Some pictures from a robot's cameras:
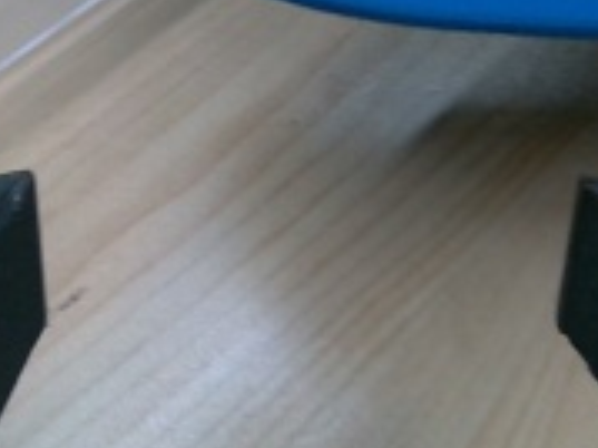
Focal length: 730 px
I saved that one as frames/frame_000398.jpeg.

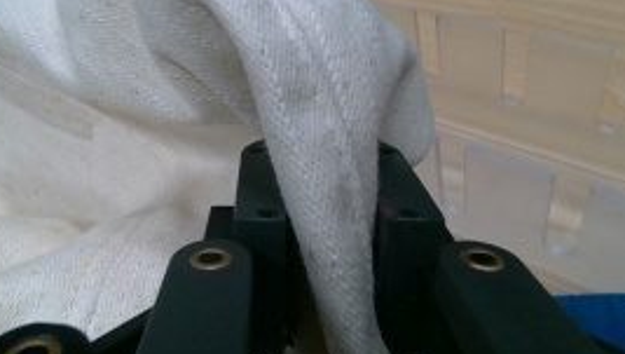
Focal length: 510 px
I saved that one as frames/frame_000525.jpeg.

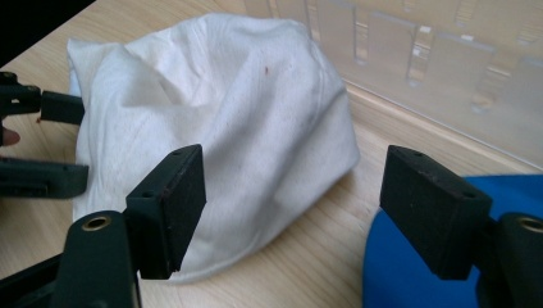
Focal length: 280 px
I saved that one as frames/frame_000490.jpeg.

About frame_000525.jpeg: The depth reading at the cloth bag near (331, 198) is nine centimetres.
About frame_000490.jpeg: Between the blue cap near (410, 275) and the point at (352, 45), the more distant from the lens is the point at (352, 45).
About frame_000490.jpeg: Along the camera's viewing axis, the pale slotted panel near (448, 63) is fifteen centimetres out.
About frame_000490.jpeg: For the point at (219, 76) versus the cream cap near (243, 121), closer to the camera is the cream cap near (243, 121).
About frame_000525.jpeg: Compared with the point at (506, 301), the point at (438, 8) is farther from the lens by twenty-six centimetres.
